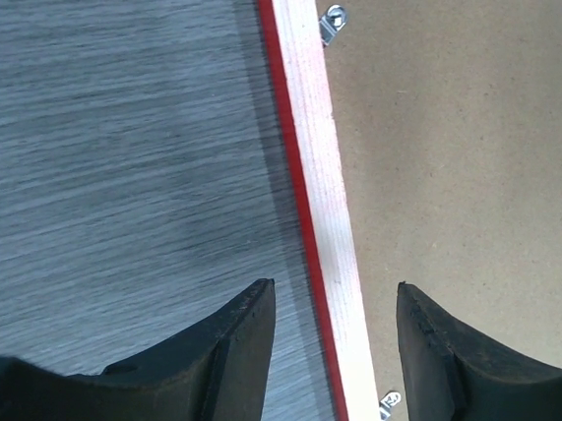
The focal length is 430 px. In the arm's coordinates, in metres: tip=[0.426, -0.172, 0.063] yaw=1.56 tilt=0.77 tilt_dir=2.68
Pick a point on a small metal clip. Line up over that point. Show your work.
Small metal clip: pixel (334, 20)
Where the gripper would land: (299, 263)
Offset right in the picture ≈ 0.012 m
Offset up in the picture ≈ 0.097 m
Picture right, in the arm's axes = (cos(yaw), sin(yaw)) = (cos(1.56), sin(1.56)) = (0.011, 1.000)
Picture up, in the arm's axes = (-sin(yaw), cos(yaw)) = (-1.000, 0.011)
Move = offset right × picture right + offset up × picture up = 0.012 × (0.011, 1.000) + 0.097 × (-1.000, 0.011) = (-0.097, 0.013) m
Target = tip + move = (0.426, -0.172) + (-0.097, 0.013) = (0.329, -0.159) m
Length of the move = √((-0.097)² + 0.013²) = 0.098 m
Lined up before moving (within 0.02 m)? 0.098 ≥ 0.02, so no
